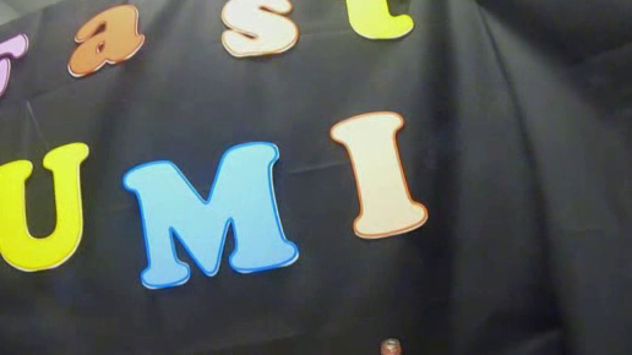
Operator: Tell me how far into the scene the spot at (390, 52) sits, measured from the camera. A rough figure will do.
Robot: About 95 cm.
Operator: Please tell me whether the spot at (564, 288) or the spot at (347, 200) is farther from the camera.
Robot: The spot at (347, 200).
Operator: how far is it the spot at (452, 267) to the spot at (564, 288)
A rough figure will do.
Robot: About 26 cm.
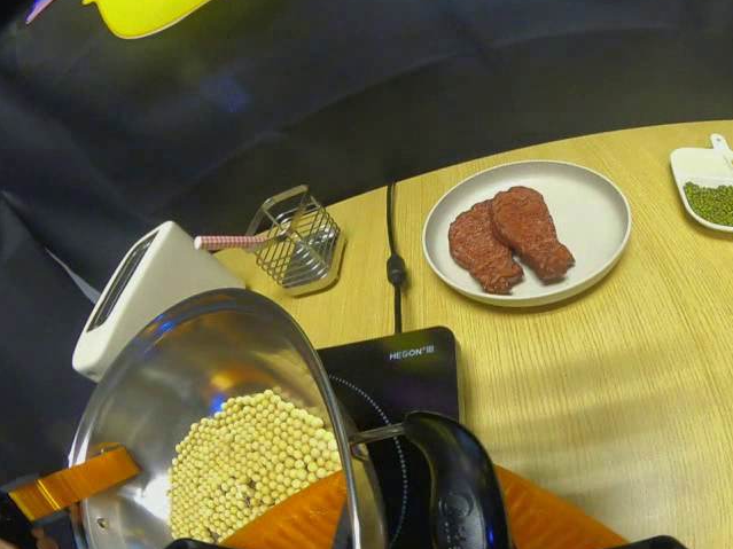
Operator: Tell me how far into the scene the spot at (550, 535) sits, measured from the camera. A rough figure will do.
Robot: About 6 cm.
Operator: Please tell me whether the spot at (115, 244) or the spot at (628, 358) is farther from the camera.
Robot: The spot at (115, 244).
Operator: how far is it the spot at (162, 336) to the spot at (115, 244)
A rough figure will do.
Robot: About 55 cm.
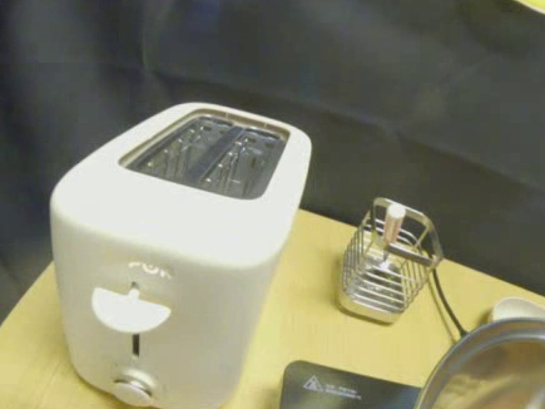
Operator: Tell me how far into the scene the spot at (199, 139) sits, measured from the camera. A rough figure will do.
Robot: About 29 cm.
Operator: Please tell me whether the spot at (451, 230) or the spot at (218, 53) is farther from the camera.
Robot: The spot at (451, 230).
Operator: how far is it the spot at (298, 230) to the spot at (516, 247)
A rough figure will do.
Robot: About 38 cm.
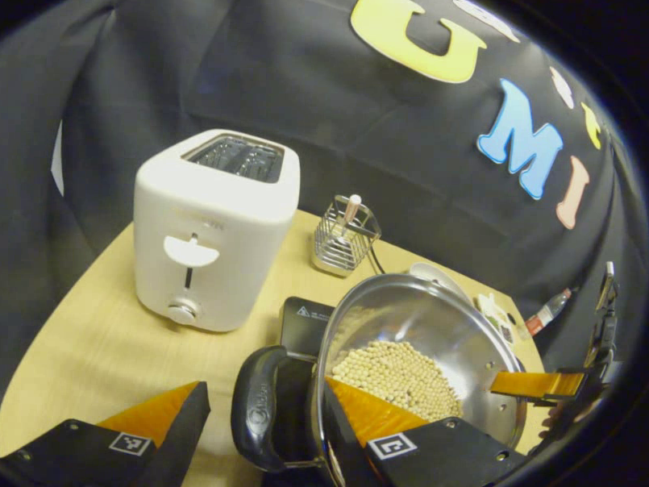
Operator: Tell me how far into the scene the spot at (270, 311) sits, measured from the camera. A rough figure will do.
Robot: About 31 cm.
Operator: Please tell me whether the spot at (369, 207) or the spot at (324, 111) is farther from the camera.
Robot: The spot at (369, 207).
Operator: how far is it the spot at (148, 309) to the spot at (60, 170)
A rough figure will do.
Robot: About 57 cm.
